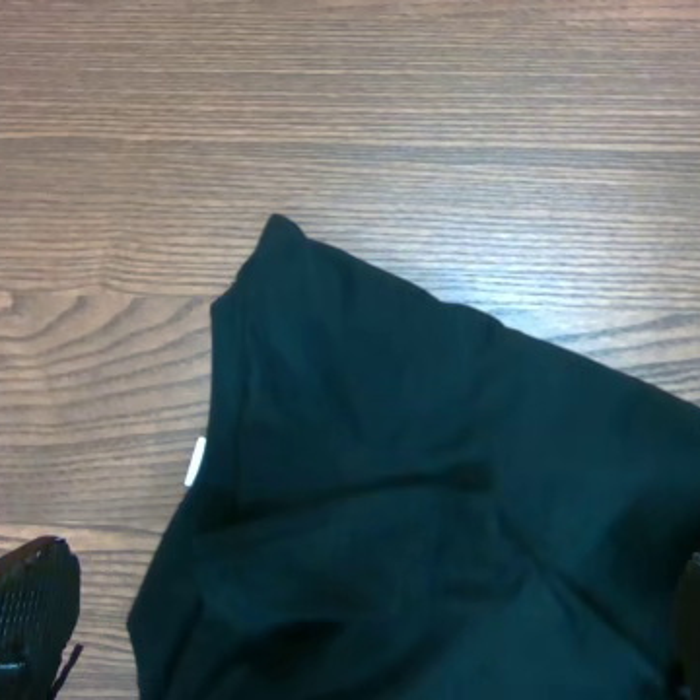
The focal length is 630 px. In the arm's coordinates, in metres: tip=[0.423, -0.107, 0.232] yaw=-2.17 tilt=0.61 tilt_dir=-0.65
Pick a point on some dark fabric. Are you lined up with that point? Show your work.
Dark fabric: at (459, 498)
Going straight down, the gripper lands at: (361, 487)
Gap right in the picture ≈ 0.050 m
Gap up in the picture ≈ -0.004 m
Picture right, in the arm's axes = (cos(yaw), sin(yaw)) = (cos(-2.17), sin(-2.17)) = (-0.564, -0.826)
Picture up, in the arm's axes = (-sin(yaw), cos(yaw)) = (0.826, -0.564)
Move = gap right × picture right + gap up × picture up = 0.050 × (-0.564, -0.826) + (-0.004) × (0.826, -0.564) = (-0.032, -0.039) m
New position = tip + move = (0.423, -0.107) + (-0.032, -0.039) = (0.391, -0.146) m
Distance to move = √((-0.032)² + (-0.039)²) = 0.050 m
Lined up (within 0.02 m)? 0.050 ≥ 0.02, so no
